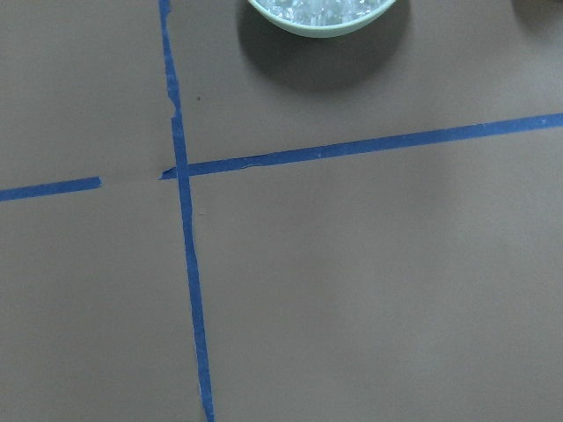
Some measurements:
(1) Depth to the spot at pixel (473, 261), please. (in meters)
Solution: 0.314 meters
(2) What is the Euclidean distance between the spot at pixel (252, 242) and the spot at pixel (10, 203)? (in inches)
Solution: 8.5 inches
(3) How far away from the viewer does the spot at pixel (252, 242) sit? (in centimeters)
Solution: 33.2 centimeters
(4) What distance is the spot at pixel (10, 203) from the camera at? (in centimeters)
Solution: 35.3 centimeters
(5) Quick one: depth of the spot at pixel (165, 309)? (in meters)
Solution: 0.340 meters
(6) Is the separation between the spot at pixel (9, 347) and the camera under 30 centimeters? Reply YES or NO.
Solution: NO
